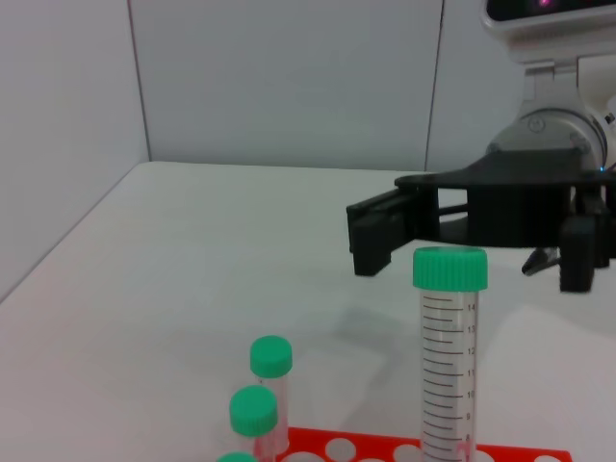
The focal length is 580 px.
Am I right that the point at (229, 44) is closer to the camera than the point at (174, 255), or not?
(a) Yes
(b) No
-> (b) No
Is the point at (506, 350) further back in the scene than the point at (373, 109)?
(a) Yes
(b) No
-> (b) No
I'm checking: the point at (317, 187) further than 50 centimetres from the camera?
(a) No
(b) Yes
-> (b) Yes
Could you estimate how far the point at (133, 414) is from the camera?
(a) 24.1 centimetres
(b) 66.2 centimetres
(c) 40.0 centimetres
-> (c) 40.0 centimetres
